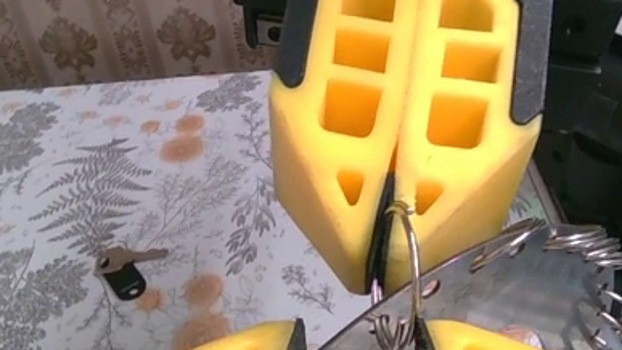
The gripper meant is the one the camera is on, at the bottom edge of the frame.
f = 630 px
L/R offset to the key from the tips (centimetres)? 18.3 cm left
How much reach is still needed along the approach axis to get level with the key (centimetres)? approx. 31.2 cm
